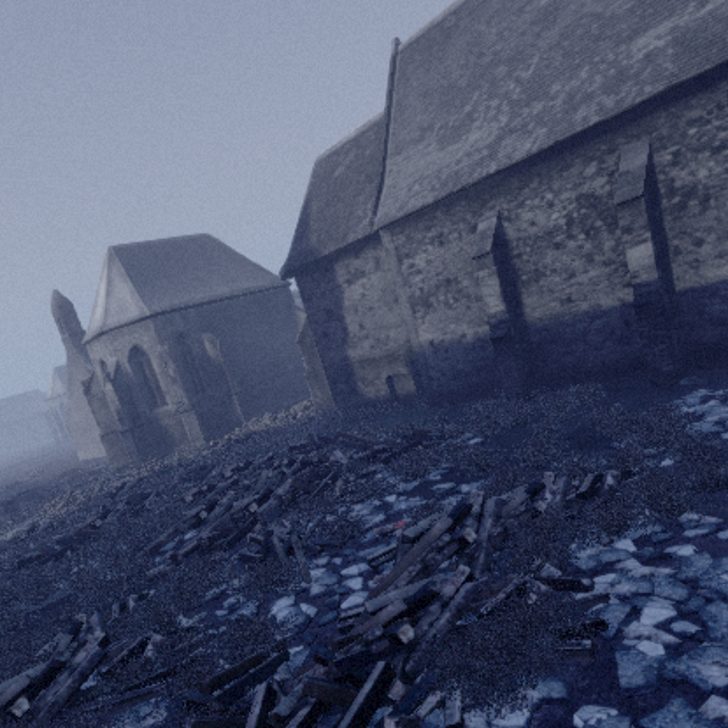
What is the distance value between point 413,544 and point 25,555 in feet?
41.3

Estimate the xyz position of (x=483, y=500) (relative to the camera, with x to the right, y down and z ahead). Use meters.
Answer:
(2.02, 2.38, 9.47)

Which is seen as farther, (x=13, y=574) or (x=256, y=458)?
(x=256, y=458)

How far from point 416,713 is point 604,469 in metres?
6.61

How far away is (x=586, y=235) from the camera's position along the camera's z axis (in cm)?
1670

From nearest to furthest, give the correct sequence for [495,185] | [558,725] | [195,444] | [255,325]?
[558,725] → [495,185] → [195,444] → [255,325]

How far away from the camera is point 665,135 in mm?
14962

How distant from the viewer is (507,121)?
18137mm

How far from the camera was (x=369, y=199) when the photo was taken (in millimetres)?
23031

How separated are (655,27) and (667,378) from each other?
8.62 metres

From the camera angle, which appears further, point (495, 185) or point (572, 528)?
point (495, 185)

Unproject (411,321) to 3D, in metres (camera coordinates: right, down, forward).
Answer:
(1.72, -1.45, 21.58)

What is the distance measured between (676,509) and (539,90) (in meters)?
13.8

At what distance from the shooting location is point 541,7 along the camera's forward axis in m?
18.5

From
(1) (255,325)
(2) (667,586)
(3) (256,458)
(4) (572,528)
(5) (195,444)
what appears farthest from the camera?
(1) (255,325)

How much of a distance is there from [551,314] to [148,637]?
1452 centimetres

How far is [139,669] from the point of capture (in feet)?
23.7

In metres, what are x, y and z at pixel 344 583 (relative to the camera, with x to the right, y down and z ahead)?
(-0.32, 3.56, 8.67)

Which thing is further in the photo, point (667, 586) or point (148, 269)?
point (148, 269)

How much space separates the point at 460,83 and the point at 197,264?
786 inches

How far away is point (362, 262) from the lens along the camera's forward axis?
76.5ft

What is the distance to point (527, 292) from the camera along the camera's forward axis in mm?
18252

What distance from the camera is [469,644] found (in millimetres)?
5765
